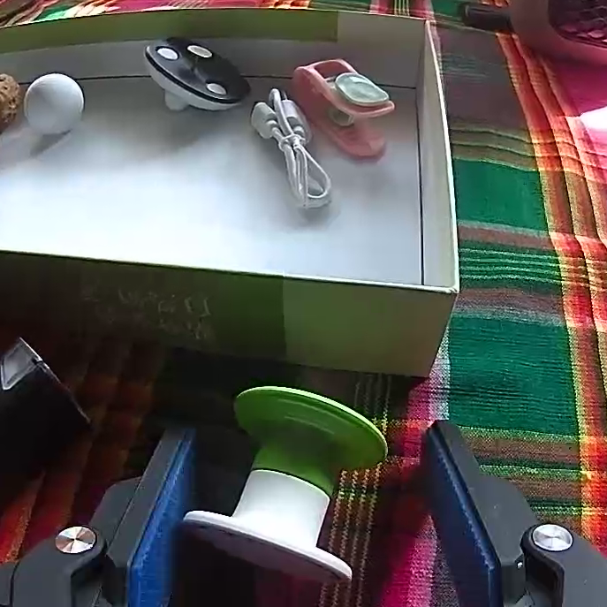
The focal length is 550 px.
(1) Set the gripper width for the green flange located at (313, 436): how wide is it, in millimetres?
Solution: about 17 mm
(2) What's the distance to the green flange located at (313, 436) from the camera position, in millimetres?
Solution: about 104 mm
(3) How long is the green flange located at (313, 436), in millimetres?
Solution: about 31 mm
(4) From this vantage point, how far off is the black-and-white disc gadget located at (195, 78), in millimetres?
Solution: about 200 mm
